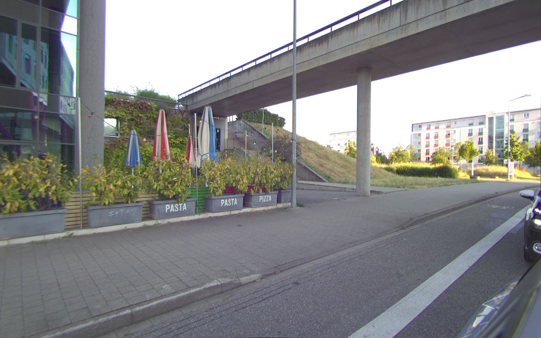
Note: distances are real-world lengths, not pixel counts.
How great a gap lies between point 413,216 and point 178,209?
19.7 feet

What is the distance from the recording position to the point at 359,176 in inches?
491

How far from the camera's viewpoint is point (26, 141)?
37.4ft

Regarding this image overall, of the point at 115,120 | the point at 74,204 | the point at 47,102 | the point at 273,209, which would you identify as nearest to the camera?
the point at 74,204

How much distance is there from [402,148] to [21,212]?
3037 inches

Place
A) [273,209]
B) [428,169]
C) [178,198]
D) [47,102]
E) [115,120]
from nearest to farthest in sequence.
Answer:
[178,198] < [273,209] < [47,102] < [115,120] < [428,169]

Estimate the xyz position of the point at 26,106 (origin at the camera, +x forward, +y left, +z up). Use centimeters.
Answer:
(1146, 985, 232)

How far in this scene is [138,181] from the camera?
5.92 metres

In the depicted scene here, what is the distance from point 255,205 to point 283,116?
970 inches

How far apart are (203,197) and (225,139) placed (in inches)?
658

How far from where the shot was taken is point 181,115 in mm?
21249

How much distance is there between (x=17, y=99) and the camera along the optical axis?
36.8 ft

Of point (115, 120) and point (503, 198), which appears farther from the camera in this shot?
point (115, 120)

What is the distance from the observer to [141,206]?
632 cm

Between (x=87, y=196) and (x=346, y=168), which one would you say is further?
(x=346, y=168)

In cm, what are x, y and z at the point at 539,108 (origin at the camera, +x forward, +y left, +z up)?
(7771, -7576, 1540)

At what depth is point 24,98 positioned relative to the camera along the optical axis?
11.4 m

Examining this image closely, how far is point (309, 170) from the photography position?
68.9ft

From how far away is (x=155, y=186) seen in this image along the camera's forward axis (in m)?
6.51

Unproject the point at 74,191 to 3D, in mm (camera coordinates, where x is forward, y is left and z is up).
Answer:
(5714, 3925, -515)

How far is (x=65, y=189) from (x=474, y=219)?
387 inches

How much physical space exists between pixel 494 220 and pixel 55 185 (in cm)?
1044

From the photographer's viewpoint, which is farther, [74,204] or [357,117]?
[357,117]
